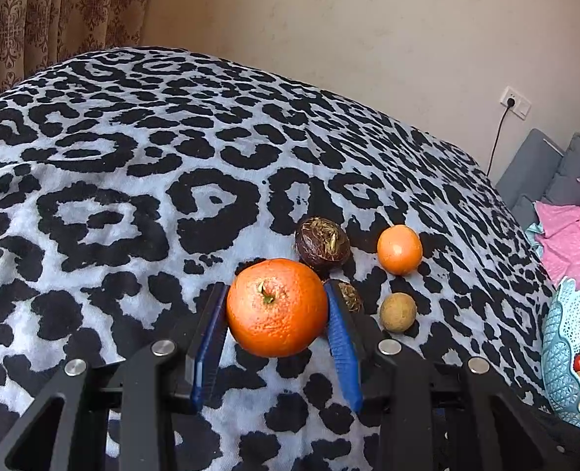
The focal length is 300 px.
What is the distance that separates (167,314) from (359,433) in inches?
5.00

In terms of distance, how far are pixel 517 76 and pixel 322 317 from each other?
1.39 m

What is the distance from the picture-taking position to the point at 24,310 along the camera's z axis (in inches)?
4.47

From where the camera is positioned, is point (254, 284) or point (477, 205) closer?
point (254, 284)

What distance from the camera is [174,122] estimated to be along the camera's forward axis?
26.0 cm

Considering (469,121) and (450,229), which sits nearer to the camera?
(450,229)

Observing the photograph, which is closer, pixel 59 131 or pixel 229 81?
pixel 59 131

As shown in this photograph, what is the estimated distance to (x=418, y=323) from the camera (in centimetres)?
21.1

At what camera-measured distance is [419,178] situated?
0.37m

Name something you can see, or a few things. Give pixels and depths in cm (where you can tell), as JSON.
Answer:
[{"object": "big orange", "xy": [276, 307], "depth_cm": 10.0}, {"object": "basket", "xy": [563, 354]}]

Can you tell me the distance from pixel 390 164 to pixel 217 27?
0.92m

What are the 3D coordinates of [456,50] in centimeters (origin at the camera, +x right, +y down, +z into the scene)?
(64.5, -68.0, 85.8)

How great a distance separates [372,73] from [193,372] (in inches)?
44.82

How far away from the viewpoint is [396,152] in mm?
399

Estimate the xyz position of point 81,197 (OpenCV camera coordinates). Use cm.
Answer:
(-14.3, -2.3, 17.2)

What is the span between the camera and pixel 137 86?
0.954 ft

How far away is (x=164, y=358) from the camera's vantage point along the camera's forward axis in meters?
0.07

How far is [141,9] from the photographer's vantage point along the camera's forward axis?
2.536 ft
